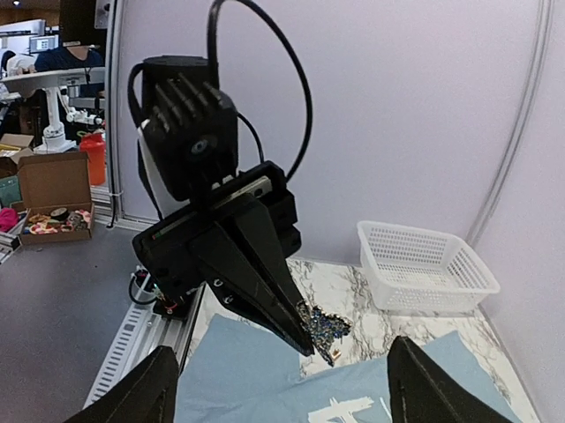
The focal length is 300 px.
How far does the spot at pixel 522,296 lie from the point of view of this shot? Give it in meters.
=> The depth is 0.548 meters.
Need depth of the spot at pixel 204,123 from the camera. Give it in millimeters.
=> Roughly 117 millimeters from the viewpoint.
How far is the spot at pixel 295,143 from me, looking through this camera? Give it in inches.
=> 27.0 inches, roughly.
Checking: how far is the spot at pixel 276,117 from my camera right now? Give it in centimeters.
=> About 65.8 centimeters.
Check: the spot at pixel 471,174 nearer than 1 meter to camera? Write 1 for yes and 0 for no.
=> 1
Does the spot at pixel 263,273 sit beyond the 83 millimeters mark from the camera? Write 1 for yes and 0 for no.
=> 1
